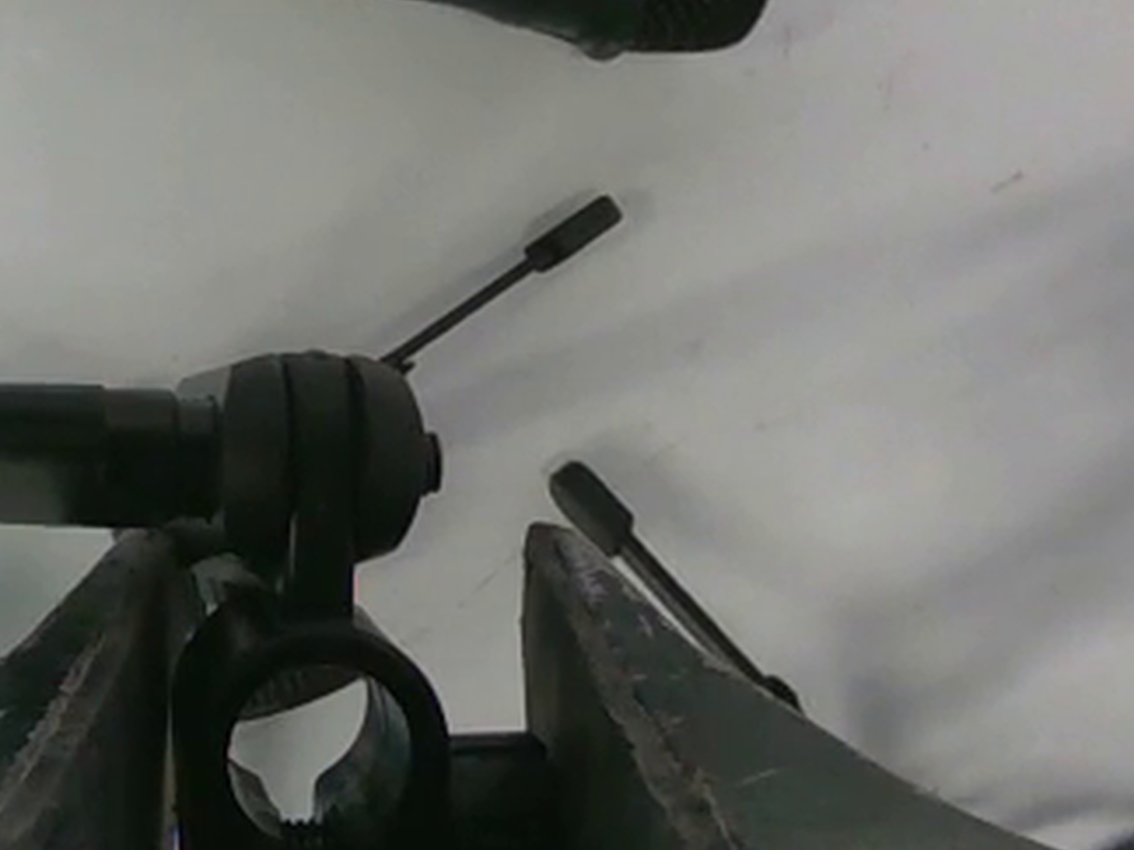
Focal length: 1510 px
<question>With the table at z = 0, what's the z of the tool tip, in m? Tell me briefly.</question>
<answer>I'd estimate 0.183m.</answer>
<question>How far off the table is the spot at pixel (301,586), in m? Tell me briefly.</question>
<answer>Its height is 0.204m.</answer>
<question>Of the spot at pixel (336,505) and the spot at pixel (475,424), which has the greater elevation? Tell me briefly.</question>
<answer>It's the spot at pixel (336,505).</answer>
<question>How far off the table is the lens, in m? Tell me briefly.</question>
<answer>The camera is at 0.331m.</answer>
